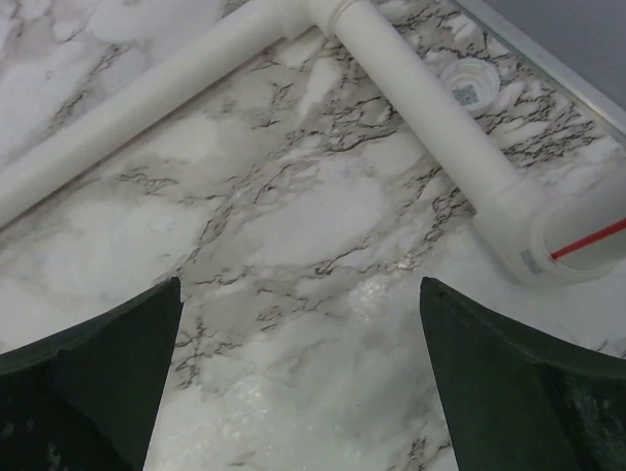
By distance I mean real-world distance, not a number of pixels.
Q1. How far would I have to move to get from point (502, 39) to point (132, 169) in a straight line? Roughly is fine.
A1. Around 9 inches.

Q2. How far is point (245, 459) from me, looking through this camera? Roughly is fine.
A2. That's 8 inches.

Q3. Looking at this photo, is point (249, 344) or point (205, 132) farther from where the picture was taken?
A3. That would be point (205, 132).

